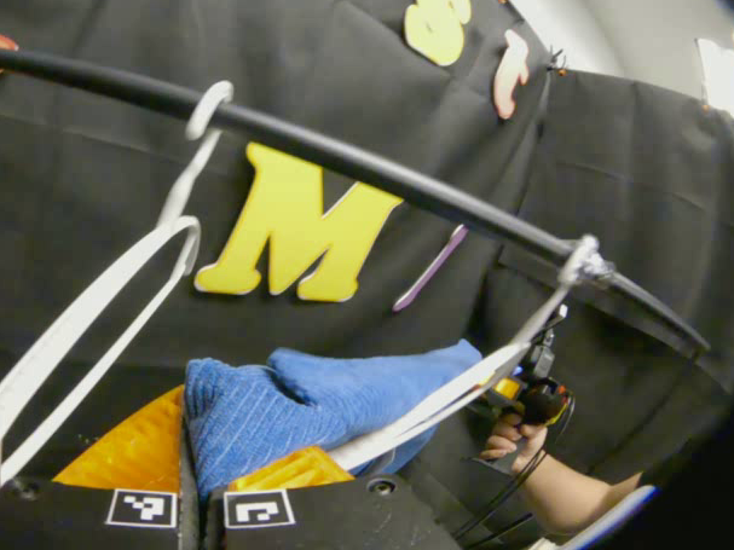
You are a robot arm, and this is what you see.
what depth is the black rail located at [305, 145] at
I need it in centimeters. About 16.3 cm
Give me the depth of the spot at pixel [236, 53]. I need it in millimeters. About 388 mm
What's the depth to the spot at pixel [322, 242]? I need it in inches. About 24.7 in
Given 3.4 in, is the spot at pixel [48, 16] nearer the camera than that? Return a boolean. False
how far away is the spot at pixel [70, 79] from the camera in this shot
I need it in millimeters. About 125 mm
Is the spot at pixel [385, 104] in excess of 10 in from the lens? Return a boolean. True
